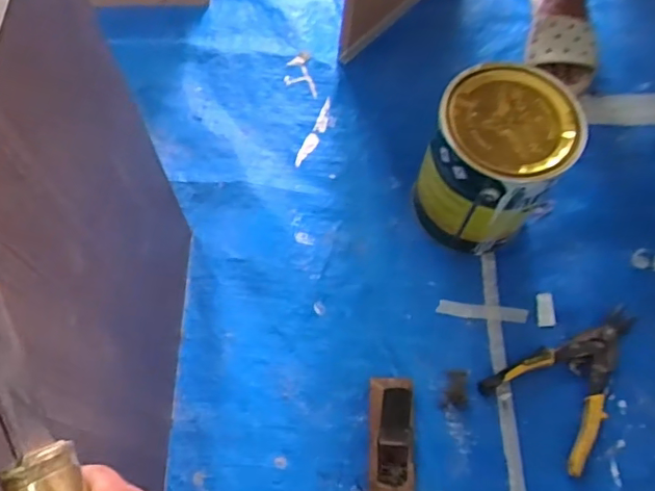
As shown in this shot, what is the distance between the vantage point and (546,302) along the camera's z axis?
2.549ft

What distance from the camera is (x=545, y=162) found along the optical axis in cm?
62.2

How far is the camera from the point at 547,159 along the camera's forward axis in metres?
0.622

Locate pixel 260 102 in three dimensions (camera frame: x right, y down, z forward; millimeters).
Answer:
(-104, -221, 898)

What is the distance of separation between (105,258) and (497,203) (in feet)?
1.406

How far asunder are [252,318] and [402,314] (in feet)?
0.652

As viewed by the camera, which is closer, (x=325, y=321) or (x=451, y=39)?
(x=325, y=321)

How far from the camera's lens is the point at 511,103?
2.188ft

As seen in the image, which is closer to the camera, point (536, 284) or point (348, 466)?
point (348, 466)

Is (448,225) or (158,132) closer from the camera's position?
(448,225)

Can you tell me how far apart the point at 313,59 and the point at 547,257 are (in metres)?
0.469

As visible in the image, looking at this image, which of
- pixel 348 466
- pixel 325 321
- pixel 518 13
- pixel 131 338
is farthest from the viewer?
pixel 518 13

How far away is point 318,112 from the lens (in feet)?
2.938

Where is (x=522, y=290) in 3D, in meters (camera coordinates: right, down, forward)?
(0.264, 0.061, 0.787)

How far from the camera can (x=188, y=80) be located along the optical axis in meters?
0.906

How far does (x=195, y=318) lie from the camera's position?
754 millimetres

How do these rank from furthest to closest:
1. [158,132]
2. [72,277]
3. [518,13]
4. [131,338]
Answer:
[518,13] > [158,132] > [131,338] > [72,277]

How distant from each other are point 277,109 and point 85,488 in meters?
0.720

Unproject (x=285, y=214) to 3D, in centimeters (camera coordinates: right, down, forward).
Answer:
(-5.9, -4.3, 80.9)

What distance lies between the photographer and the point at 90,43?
44.9cm

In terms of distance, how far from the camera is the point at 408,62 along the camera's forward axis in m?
0.921

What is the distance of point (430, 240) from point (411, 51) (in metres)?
0.328

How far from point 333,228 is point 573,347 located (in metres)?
0.351
